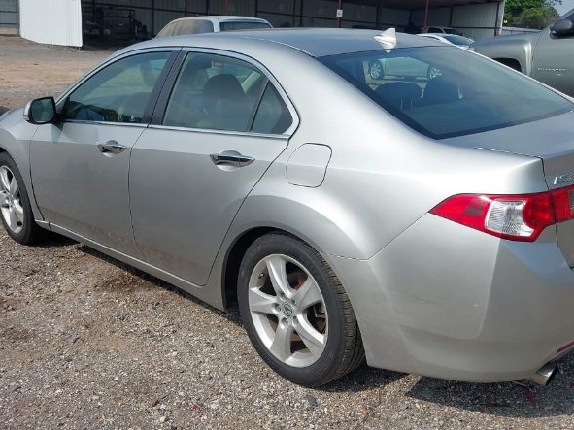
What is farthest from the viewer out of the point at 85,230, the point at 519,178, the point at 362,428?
the point at 85,230

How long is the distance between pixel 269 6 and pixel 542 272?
143 ft

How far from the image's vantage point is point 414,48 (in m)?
3.54

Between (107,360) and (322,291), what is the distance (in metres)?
1.30

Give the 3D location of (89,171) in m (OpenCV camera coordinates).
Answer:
(-1.21, -0.27, 4.07)

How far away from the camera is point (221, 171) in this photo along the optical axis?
3.19m

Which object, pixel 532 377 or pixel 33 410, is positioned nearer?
pixel 532 377

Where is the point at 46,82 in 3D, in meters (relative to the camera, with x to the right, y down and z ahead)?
(-5.95, -3.29, 16.38)

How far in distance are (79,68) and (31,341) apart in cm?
1933

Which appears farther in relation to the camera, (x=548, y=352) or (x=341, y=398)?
(x=341, y=398)

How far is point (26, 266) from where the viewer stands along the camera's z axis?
185 inches

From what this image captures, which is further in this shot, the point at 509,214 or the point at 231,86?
the point at 231,86

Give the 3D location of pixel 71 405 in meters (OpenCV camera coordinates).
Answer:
(-0.98, 0.86, 3.03)

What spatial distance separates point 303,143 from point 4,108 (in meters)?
10.4

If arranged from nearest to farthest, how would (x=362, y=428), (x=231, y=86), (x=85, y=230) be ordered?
(x=362, y=428) < (x=231, y=86) < (x=85, y=230)

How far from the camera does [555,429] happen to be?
8.96 feet

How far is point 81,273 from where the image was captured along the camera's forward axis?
15.0ft

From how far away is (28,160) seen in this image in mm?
4686

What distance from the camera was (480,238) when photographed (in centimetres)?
234

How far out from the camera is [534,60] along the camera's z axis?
8970mm

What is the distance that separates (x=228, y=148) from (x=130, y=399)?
4.13 ft

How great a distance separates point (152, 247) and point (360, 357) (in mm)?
1434

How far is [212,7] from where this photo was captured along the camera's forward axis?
42.0 metres
